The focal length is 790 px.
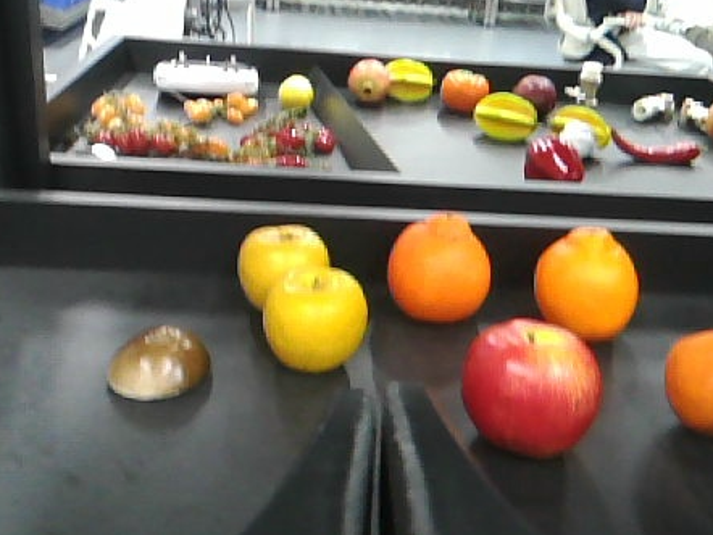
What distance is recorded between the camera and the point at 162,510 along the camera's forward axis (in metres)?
0.479

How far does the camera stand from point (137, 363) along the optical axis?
1.891 feet

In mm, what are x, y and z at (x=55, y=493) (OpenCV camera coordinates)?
(-178, 134, 484)

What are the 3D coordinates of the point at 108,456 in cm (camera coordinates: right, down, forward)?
(-15.7, 12.1, 51.7)

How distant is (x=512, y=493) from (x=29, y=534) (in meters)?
0.290

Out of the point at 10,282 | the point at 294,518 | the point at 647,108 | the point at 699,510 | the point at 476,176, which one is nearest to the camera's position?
the point at 294,518

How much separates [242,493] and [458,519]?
1.443ft

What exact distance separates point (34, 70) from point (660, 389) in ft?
2.112

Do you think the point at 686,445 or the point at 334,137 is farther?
the point at 334,137

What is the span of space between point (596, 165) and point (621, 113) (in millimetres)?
359

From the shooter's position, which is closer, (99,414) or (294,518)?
(294,518)

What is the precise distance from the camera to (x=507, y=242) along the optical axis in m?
0.781

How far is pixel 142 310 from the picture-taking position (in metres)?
0.700

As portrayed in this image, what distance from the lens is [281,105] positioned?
138.0cm

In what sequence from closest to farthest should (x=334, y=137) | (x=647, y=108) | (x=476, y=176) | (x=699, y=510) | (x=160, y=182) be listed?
(x=699, y=510), (x=160, y=182), (x=476, y=176), (x=334, y=137), (x=647, y=108)

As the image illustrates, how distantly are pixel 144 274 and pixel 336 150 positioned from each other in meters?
0.493

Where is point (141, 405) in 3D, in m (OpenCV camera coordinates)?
(-0.152, 0.098, 0.572)

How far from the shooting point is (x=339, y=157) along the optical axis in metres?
1.164

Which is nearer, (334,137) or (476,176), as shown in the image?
(476,176)

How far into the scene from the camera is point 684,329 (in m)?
0.754

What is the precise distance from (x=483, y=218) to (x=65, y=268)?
404 mm

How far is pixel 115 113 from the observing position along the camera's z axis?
3.873 feet

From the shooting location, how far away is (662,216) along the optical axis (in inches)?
35.20
